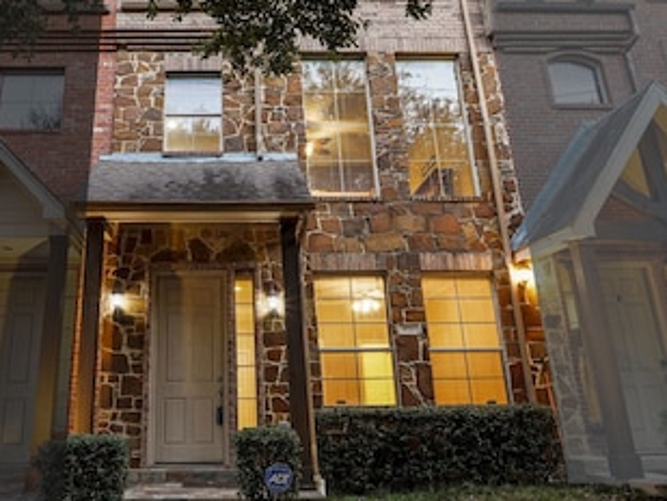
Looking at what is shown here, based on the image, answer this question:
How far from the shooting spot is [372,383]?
23.8ft

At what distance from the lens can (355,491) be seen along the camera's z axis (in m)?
6.29

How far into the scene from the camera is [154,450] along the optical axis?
6.51 m

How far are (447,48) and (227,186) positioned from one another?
4229 millimetres

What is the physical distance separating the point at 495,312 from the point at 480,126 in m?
2.58

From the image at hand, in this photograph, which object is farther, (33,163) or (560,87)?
(33,163)

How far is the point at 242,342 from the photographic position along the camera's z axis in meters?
6.95

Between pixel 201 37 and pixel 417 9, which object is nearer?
pixel 417 9

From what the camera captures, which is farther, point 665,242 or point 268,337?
point 268,337

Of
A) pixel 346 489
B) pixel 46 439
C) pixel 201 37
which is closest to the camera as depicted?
pixel 46 439

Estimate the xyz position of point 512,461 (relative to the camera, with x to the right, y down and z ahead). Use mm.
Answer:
(1818, 2225, 6732)

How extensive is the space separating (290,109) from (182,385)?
13.4 feet

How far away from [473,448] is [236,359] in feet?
9.23

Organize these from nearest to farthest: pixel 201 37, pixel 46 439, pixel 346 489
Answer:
pixel 46 439 < pixel 346 489 < pixel 201 37

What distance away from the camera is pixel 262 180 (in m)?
6.55

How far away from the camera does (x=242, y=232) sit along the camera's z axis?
7097 millimetres

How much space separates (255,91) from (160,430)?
4735 mm

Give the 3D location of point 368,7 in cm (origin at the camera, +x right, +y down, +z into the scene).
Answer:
(47, -374, 824)

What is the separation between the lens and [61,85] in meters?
7.10

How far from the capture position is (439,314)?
301 inches

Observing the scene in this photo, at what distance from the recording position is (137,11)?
7.51 meters

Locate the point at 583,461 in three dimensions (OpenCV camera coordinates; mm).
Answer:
(2447, 2106, 6552)

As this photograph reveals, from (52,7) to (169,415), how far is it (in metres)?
5.05
